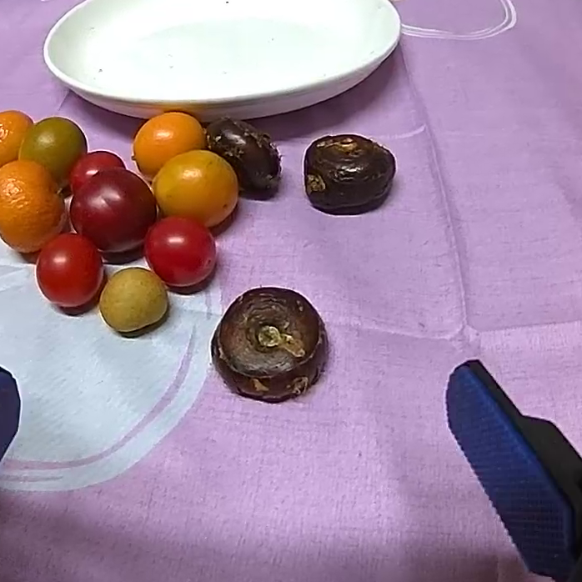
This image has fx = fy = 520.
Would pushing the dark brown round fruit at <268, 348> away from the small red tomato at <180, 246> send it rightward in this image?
yes
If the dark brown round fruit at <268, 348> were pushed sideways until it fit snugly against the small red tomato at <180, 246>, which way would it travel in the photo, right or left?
left
